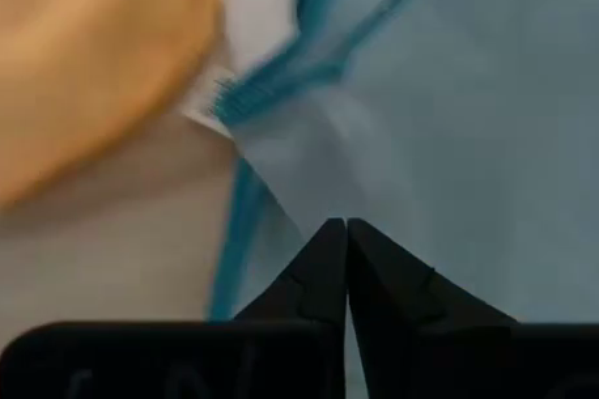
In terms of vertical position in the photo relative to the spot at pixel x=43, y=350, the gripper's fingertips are further up.
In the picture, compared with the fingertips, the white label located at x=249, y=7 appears higher.
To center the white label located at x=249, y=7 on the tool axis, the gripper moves 3.5 centimetres to the left and 5.8 centimetres up.
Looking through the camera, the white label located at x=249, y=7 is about 16.9 centimetres away.
